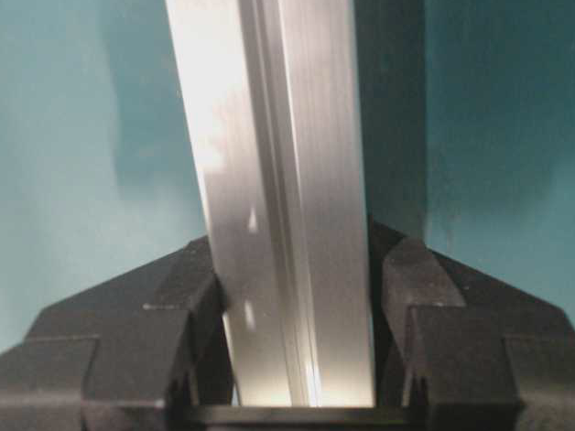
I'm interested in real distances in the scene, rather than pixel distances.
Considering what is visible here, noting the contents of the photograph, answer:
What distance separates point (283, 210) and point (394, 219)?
0.066m

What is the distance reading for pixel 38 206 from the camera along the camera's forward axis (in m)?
0.168

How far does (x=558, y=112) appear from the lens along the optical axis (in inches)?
6.18

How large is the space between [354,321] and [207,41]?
59 millimetres

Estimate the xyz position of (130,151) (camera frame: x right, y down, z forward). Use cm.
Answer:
(-4.3, -1.7, 16.2)

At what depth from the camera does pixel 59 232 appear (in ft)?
0.563

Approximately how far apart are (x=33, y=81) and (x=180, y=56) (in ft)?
0.234

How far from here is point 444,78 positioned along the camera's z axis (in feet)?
0.503

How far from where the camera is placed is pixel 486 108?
0.157 m

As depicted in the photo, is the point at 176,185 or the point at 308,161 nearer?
the point at 308,161

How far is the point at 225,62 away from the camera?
0.101 meters

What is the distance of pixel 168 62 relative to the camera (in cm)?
15.2

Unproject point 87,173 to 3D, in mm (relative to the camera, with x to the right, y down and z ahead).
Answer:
(-55, -12, 164)

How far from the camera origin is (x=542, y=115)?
0.157 meters

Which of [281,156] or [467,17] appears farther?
[467,17]

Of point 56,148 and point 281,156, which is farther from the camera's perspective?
point 56,148

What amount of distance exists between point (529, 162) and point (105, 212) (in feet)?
0.389

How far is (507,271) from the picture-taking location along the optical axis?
0.175 m

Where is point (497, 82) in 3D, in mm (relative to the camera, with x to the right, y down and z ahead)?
(54, -34, 154)

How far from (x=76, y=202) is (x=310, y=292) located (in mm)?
85

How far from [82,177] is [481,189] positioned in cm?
11.1
